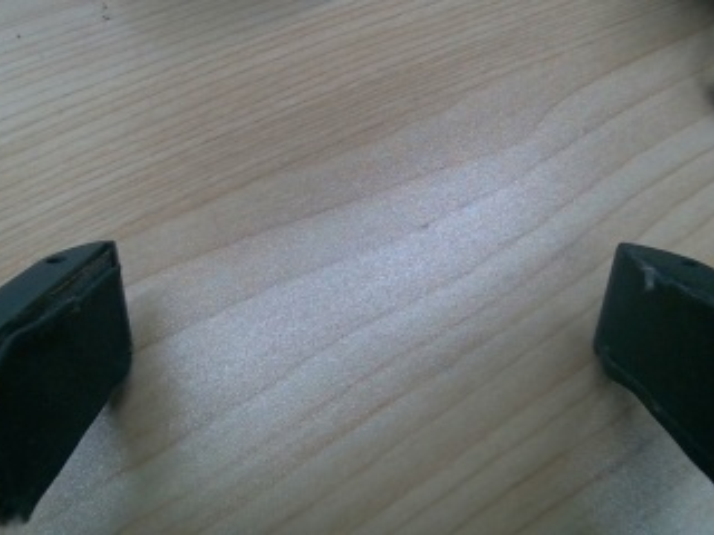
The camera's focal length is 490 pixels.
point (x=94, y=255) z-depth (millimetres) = 74
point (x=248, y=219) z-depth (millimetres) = 108
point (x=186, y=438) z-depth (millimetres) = 91
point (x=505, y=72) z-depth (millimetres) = 129
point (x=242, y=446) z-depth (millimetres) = 92
